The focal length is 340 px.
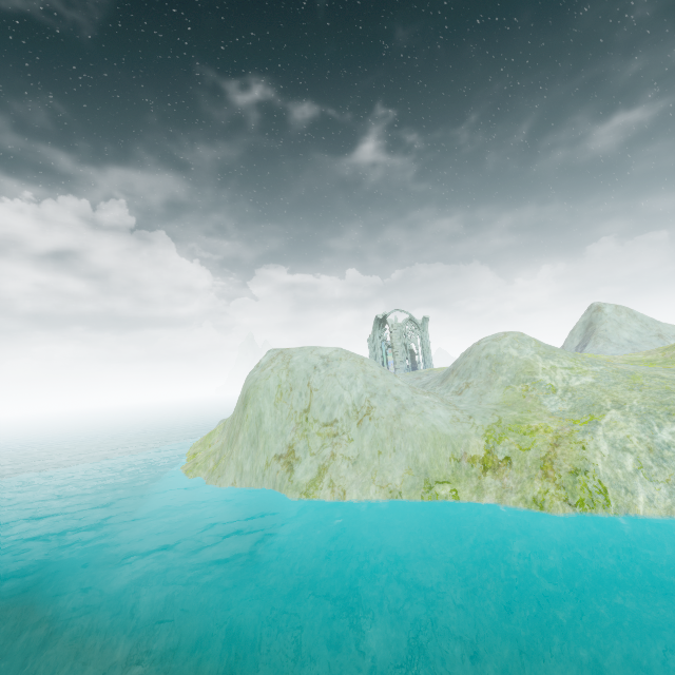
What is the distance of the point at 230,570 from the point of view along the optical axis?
15602 mm

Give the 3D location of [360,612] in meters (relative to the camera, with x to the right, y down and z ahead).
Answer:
(0.81, 9.86, 12.11)

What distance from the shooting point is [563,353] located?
21.3 meters

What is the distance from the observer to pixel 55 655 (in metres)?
14.9

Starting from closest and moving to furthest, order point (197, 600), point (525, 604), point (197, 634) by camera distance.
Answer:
point (525, 604) < point (197, 634) < point (197, 600)

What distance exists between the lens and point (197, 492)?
2250cm

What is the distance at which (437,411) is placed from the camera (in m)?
18.9

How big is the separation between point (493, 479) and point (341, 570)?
304 inches

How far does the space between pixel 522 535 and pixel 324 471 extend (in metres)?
9.53

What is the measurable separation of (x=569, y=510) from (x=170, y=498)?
2270 centimetres

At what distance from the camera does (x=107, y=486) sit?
1313 inches

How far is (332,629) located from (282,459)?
9.27 m

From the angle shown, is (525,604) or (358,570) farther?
(358,570)

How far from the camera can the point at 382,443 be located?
717 inches

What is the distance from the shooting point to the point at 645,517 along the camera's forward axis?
12.1 metres

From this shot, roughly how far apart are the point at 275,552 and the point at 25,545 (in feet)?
61.4

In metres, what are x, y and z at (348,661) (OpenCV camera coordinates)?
(0.36, 10.66, 11.09)

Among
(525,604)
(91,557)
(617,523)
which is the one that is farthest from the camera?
(91,557)

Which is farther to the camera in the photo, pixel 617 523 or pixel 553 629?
pixel 617 523

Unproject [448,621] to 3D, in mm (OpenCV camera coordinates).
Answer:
(3760, 9606, 11406)

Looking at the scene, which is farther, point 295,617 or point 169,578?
point 169,578

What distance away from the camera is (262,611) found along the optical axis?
507 inches

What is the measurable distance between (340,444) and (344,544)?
18.2 ft
